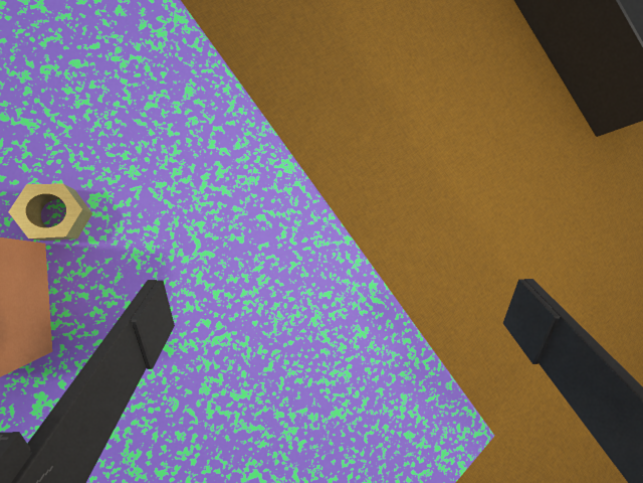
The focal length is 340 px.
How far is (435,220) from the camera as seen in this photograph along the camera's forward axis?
39.79 inches

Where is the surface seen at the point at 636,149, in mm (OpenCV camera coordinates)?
(1197, -349, 1275)

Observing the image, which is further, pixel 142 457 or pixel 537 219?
pixel 537 219

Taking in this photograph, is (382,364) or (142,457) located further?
(382,364)

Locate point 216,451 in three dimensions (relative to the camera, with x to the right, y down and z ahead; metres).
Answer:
(-0.058, 0.115, 0.184)

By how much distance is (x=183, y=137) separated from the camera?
0.191 metres

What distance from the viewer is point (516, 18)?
115.9cm

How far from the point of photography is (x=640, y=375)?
1.195 meters

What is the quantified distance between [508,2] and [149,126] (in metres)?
1.434

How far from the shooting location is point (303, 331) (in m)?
0.202

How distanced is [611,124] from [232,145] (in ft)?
4.800

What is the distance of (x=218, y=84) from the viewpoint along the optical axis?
19.9 cm

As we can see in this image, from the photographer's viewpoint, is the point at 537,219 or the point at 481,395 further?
the point at 537,219

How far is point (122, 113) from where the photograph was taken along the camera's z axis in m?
0.184

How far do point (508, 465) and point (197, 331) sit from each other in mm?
1222

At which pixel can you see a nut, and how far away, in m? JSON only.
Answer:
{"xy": [35, 204], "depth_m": 0.163}

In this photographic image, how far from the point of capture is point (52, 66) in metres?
0.176

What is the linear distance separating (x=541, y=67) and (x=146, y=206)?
4.716 ft
